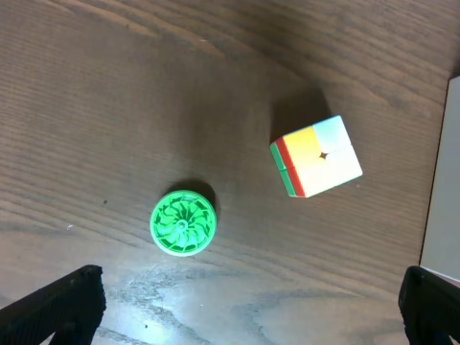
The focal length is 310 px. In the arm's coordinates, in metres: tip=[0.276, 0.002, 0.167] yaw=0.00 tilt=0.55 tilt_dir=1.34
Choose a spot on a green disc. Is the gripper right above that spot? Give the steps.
Green disc: at (183, 222)
Where the gripper would land: (217, 227)
Gap right in the image ≈ -0.027 m
Gap up in the image ≈ 0.007 m
Image right, in the arm's axes = (cos(yaw), sin(yaw)) = (cos(0.00), sin(0.00)) = (1.000, 0.000)
Image up, in the arm's axes = (-sin(yaw), cos(yaw)) = (0.000, 1.000)
Move = gap right × image right + gap up × image up = -0.027 × (1.000, 0.000) + 0.007 × (0.000, 1.000) = (-0.027, 0.007) m
Goal = tip + move = (0.276, 0.002) + (-0.027, 0.007) = (0.249, 0.009) m
Distance to move = √((-0.027)² + 0.007²) = 0.028 m
Lined up (within 0.02 m)? 0.028 ≥ 0.02, so no
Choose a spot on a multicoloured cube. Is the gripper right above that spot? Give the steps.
Multicoloured cube: at (317, 155)
Where the gripper would land: (217, 227)
Gap right in the image ≈ 0.071 m
Gap up in the image ≈ 0.058 m
Image right, in the arm's axes = (cos(yaw), sin(yaw)) = (cos(0.00), sin(0.00)) = (1.000, 0.000)
Image up, in the arm's axes = (-sin(yaw), cos(yaw)) = (0.000, 1.000)
Move = gap right × image right + gap up × image up = 0.071 × (1.000, 0.000) + 0.058 × (0.000, 1.000) = (0.071, 0.058) m
Goal = tip + move = (0.276, 0.002) + (0.071, 0.058) = (0.347, 0.060) m
Distance to move = √(0.071² + 0.058²) = 0.092 m
Lined up (within 0.02 m)? 0.092 ≥ 0.02, so no
